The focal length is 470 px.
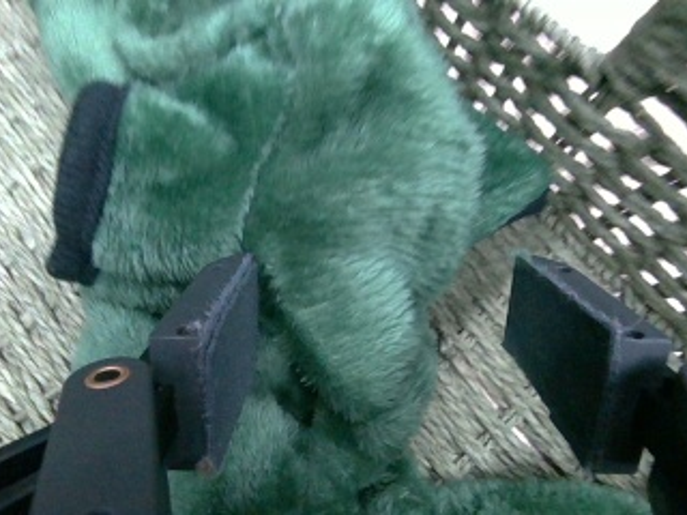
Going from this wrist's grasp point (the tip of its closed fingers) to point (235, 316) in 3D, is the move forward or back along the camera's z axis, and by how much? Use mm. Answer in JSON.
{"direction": "back", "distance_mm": 32}

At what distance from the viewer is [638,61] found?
100mm

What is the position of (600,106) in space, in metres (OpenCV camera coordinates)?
(0.065, -0.039, 0.118)

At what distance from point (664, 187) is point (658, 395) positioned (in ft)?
0.242

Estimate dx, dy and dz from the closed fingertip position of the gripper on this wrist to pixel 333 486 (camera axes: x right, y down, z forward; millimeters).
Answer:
(-12, 51, 4)

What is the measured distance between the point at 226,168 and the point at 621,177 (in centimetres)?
10.7

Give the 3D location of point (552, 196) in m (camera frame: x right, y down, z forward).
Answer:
(0.072, -0.021, 0.160)

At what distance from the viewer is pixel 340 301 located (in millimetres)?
109

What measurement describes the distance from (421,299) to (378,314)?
0.016 meters

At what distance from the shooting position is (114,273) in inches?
4.61

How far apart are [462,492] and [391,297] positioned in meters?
0.069

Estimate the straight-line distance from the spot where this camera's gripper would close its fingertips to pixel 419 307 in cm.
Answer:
1.1

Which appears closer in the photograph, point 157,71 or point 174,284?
point 174,284

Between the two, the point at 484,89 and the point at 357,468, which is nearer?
the point at 357,468

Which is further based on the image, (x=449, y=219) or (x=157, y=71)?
(x=157, y=71)

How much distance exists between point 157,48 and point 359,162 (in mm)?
82

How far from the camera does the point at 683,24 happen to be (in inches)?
3.46

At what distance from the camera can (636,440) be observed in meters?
0.073

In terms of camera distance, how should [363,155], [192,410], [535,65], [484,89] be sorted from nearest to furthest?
[192,410] → [363,155] → [535,65] → [484,89]

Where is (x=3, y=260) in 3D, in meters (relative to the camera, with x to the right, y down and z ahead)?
(-0.122, 0.001, 0.166)

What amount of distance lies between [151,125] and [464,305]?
0.113 meters

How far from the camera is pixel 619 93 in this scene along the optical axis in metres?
0.111

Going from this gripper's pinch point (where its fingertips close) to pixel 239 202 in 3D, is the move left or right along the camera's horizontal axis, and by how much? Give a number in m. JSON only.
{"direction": "left", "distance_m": 0.035}

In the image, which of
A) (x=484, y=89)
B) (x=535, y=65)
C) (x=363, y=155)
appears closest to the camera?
(x=363, y=155)

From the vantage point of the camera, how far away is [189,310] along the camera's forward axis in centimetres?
7.4

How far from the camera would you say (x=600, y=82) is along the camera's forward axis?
112 millimetres

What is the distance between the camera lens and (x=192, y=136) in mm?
108
